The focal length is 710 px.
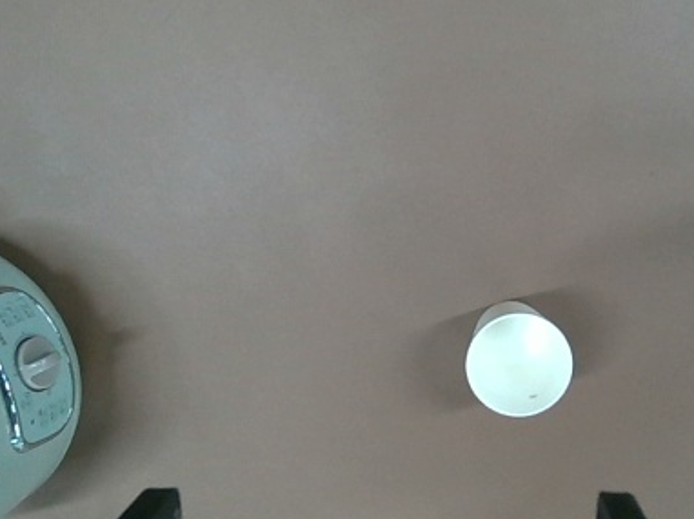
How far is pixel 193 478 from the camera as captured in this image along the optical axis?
64.4cm

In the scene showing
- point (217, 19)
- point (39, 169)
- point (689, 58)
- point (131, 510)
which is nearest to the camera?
point (131, 510)

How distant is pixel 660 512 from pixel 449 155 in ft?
1.187

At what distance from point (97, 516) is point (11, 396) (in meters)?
0.196

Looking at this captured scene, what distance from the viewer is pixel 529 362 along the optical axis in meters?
0.500

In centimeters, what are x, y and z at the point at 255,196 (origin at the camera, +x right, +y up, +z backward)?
(-7.3, 5.1, -58.8)

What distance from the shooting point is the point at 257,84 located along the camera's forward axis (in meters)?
0.571

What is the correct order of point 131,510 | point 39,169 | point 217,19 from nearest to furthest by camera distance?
1. point 131,510
2. point 217,19
3. point 39,169

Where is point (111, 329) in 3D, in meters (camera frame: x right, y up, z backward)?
(-0.199, -0.060, -0.629)

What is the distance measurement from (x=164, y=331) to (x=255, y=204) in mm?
137

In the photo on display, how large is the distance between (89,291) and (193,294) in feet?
0.293

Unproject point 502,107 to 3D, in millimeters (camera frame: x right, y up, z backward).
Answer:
(123, 120, -545)

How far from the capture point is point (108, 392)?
64.0cm

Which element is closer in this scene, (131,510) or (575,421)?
(131,510)

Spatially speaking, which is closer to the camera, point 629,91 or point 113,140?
point 629,91

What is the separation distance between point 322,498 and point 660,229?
371 millimetres

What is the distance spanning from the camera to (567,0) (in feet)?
1.716

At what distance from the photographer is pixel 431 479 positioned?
0.611 metres

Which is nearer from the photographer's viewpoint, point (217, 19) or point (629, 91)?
point (629, 91)

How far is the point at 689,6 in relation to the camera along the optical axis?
20.06 inches

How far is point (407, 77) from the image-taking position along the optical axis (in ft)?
1.812

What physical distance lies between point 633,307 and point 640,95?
0.562ft

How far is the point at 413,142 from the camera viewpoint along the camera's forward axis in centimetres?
56.1
